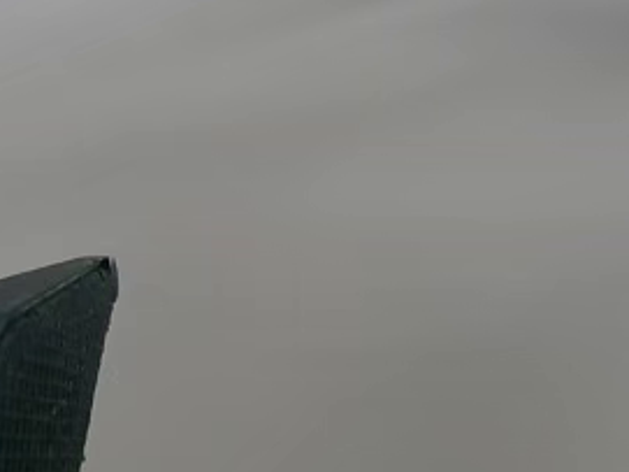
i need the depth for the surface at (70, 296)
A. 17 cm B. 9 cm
B.
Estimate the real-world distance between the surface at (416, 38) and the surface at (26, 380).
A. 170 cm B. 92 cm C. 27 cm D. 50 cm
C.
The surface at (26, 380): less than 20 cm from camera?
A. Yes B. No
A.
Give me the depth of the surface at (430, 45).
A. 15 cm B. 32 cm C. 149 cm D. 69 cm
B.
